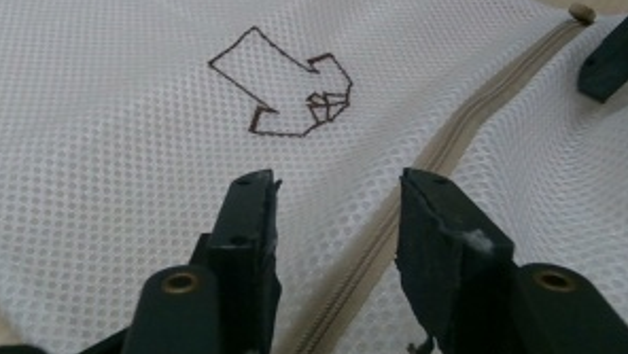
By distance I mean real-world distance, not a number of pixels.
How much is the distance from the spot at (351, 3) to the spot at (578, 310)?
Approx. 223 millimeters.
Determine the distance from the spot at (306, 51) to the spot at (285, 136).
Approx. 54 millimeters.
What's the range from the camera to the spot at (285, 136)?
Approx. 198 millimeters.
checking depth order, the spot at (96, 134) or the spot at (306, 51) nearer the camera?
The spot at (96, 134).
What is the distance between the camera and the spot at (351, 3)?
Approx. 253 millimeters.
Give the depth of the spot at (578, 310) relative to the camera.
Approx. 62 millimeters.
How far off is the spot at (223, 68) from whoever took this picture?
Approx. 216 millimeters.
